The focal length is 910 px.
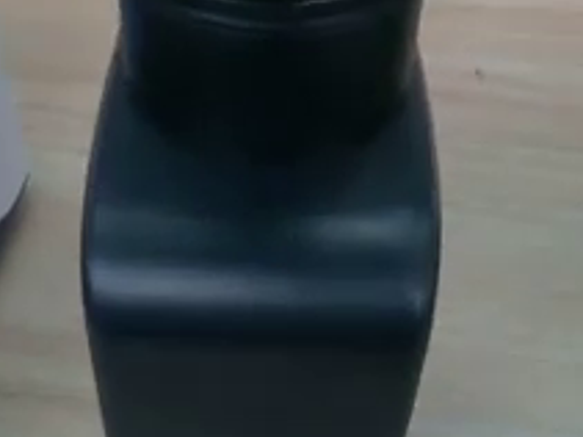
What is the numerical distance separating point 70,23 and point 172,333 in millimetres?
221

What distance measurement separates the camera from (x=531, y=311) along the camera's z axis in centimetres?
21.5

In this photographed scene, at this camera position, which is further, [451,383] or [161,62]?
[451,383]

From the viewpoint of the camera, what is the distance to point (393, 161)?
0.281ft

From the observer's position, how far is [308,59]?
0.243 ft

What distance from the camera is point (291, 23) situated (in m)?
0.071

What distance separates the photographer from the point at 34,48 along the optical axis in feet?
0.901

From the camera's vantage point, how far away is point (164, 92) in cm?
8.2

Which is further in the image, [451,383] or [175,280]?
[451,383]

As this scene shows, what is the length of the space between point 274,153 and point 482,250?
0.498 ft

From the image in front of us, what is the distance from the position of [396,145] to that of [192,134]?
0.063ft

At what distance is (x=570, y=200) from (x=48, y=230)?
5.20 inches

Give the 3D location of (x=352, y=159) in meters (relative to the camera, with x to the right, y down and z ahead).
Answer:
(0.006, -0.006, 0.085)

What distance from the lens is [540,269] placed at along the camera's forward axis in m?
0.223

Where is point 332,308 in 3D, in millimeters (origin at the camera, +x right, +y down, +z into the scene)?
(4, 8, 81)

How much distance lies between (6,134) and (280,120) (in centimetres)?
13.7

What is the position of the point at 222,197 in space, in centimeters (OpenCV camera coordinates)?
(-0.6, -0.2, 8.3)

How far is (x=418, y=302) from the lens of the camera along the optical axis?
8.2 centimetres

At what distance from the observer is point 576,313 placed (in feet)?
0.706
